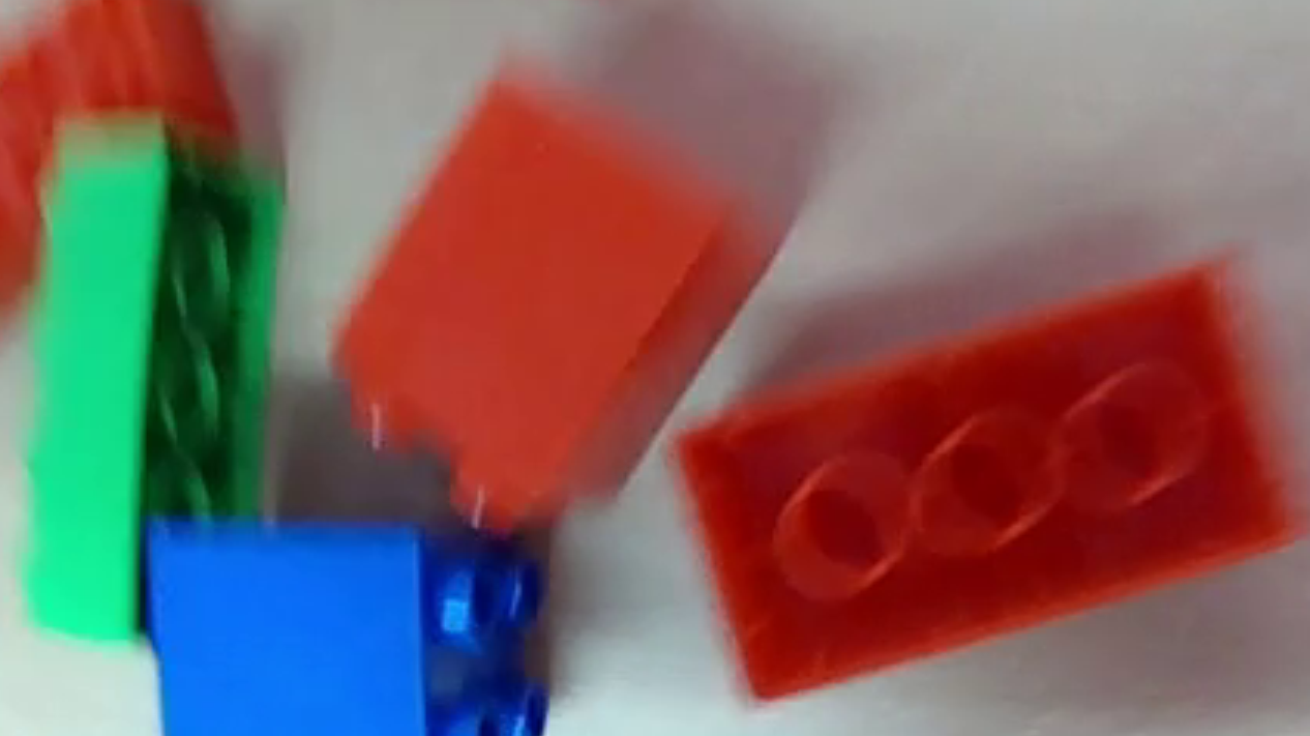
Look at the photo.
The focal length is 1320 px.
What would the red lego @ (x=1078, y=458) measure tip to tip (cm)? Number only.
6.2
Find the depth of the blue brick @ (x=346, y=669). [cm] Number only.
13.9
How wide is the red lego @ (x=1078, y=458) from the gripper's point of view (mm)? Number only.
31
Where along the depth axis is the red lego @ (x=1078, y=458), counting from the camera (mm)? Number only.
139
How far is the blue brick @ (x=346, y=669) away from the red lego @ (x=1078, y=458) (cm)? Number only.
8.5
